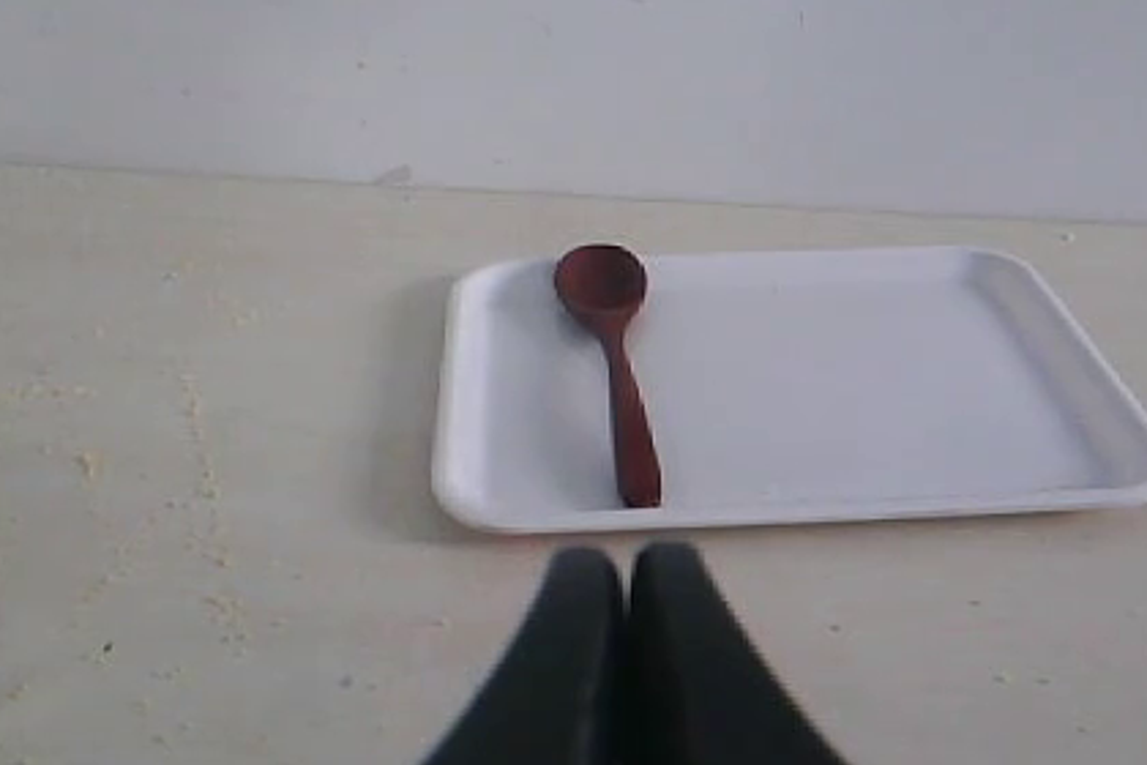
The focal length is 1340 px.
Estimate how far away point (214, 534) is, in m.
0.459
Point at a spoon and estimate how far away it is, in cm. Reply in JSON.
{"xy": [599, 282], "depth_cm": 59.3}
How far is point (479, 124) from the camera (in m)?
0.697
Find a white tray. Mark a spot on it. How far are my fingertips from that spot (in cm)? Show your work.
Where the fingertips would meet: at (627, 640), depth ≈ 12.0 cm
White tray: at (878, 381), depth ≈ 54.3 cm
Forward = object depth - fingertip depth = 54.3 - 12.0 = 42.3 cm
Right of the fingertips ≈ 9.9 cm
Down from the fingertips ≈ 0.8 cm
Straight-line distance = sqrt(forward^2 + right^2 + down^2) = sqrt(42.3^2 + 9.9^2 + 0.8^2) = 43.5 cm
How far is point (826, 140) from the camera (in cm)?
67.7
